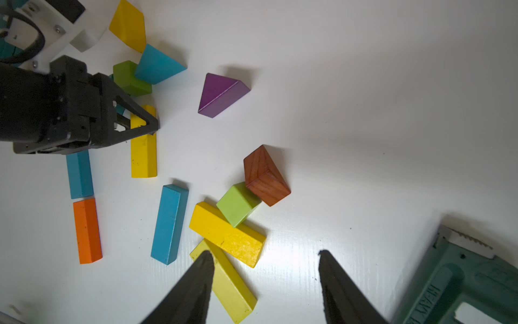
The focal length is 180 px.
For alignment with the yellow bar at x=240, y=241, is a rightward move of the end effector required? (Y/N) N
find the forward offset of the yellow bar at x=240, y=241 from the fingertips along the gripper's pointing direction
Give it in centimetres. A rough figure will do. 8cm
